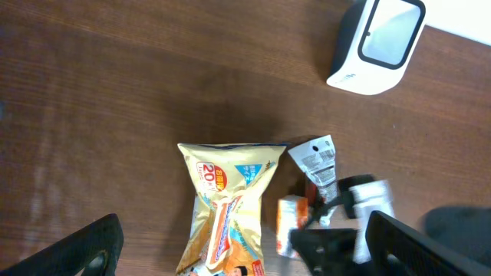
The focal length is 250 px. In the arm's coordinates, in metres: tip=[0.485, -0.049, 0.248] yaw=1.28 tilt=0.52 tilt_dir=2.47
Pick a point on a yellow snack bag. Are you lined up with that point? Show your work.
Yellow snack bag: at (232, 169)
Going straight down, the gripper lands at: (210, 173)
Offset right in the image ≈ 0.026 m
Offset up in the image ≈ 0.004 m
Image right, in the arm's axes = (cos(yaw), sin(yaw)) = (cos(1.28), sin(1.28)) = (0.287, 0.958)
Image up, in the arm's axes = (-sin(yaw), cos(yaw)) = (-0.958, 0.287)
Move = offset right × image right + offset up × image up = 0.026 × (0.287, 0.958) + 0.004 × (-0.958, 0.287) = (0.004, 0.026) m
Target = tip + move = (0.485, -0.049) + (0.004, 0.026) = (0.489, -0.023) m
Distance to move = √(0.004² + 0.026²) = 0.026 m
Lined up (within 0.02 m)? 0.026 ≥ 0.02, so no
